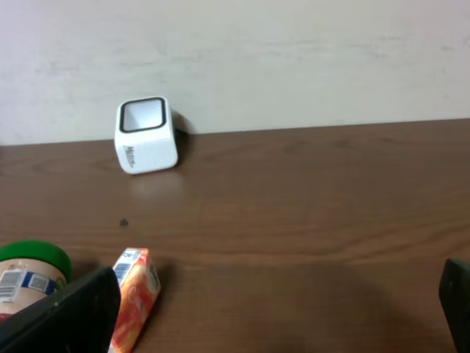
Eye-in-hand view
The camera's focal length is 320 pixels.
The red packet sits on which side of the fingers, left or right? Relative to the gripper, the red packet is on the left.
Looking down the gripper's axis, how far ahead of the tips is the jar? The jar lies ahead of the gripper tips, along the gripper axis, by 121 millimeters.
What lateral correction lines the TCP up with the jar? Centering the tool tip on the jar calls for a sideways translation of 197 millimeters left.
